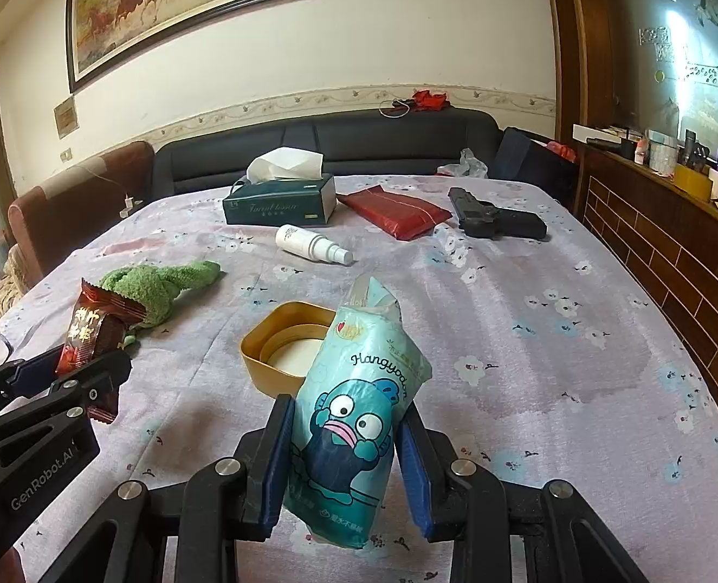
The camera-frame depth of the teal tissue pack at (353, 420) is 9.4 cm.
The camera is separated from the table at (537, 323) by 24.4 cm.
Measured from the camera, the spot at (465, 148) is 130.0 cm away.
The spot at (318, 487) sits 8.7 cm from the camera.
